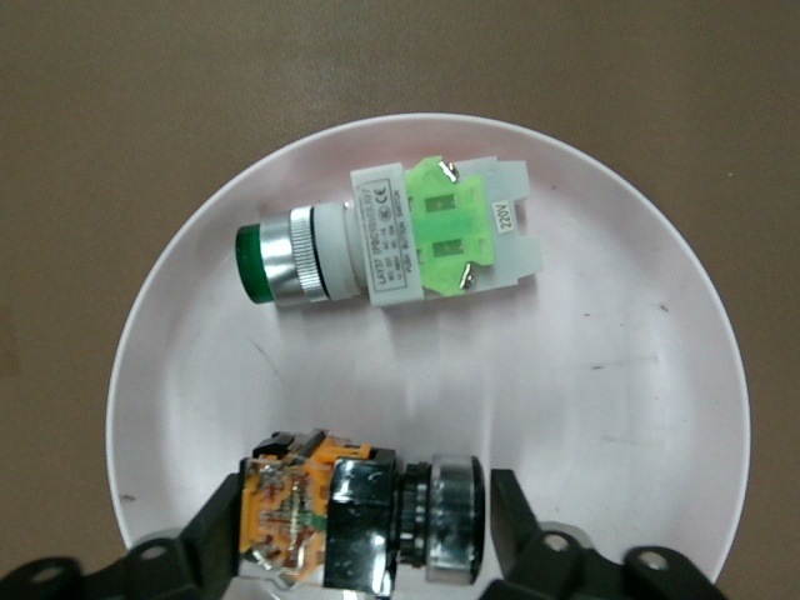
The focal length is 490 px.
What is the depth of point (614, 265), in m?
0.151
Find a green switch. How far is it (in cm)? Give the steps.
Location: (389, 244)
Edge pixels: (237, 257), (516, 215)
Apparent span = √((516 - 237)² + (257 - 215)²) = 282 px
Actual span ≈ 7.7 cm
Distance = focal length · actual span / apparent span = 490 · 7.7 / 282 = 13.4 cm
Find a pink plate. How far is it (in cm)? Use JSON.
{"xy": [624, 413], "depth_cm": 15.5}
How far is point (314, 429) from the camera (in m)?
0.155
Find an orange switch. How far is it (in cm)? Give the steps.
Location: (356, 520)
Edge pixels: (242, 504), (484, 525)
Apparent span = √((484 - 242)² + (525 - 504)²) = 243 px
Actual span ≈ 6.5 cm
Distance = focal length · actual span / apparent span = 490 · 6.5 / 243 = 13.1 cm
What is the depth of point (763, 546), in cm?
15.5
